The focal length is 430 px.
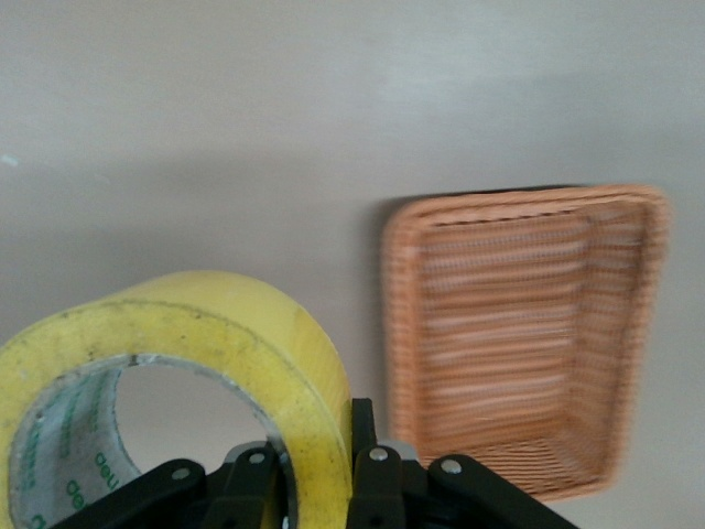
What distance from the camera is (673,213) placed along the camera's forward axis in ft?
1.402

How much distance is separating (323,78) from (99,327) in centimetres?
30.7

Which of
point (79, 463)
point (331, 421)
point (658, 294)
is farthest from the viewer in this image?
point (658, 294)

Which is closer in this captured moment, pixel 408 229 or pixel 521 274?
pixel 408 229

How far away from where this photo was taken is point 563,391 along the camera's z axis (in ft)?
1.585

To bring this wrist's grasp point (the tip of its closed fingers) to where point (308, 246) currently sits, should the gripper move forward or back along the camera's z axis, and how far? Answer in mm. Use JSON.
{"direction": "forward", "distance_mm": 238}

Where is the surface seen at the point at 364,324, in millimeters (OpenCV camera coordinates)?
(9, 59, 431)

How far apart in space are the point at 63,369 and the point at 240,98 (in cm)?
30.0

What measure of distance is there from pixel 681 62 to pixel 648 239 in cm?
16.3

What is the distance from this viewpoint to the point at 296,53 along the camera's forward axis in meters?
0.348

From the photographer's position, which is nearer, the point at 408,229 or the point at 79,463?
the point at 79,463

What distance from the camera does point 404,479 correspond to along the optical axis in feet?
0.368

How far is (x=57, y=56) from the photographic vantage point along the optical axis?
13.14 inches

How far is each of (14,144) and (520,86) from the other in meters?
0.434

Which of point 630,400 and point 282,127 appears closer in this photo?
point 282,127

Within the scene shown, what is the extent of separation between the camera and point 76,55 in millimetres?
335

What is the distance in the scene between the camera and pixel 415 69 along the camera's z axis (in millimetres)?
361

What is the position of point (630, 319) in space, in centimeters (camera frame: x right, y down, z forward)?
(26.1, 5.0, 40.0)

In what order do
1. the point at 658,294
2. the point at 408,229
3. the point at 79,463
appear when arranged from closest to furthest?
the point at 79,463 → the point at 408,229 → the point at 658,294

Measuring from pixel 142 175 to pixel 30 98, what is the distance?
0.328ft

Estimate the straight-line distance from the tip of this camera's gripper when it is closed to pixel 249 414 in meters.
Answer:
0.320

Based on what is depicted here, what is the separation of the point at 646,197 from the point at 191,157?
38.7 centimetres

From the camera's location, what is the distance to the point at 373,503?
89 mm

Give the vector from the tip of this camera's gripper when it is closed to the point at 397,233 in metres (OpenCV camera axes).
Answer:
(0.045, -0.087, 0.189)

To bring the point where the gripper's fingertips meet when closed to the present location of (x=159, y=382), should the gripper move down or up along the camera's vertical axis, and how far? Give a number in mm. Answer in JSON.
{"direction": "down", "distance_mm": 59}

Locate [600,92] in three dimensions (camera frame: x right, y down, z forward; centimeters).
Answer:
(22.2, -15.7, 38.1)

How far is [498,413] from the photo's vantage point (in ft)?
1.585
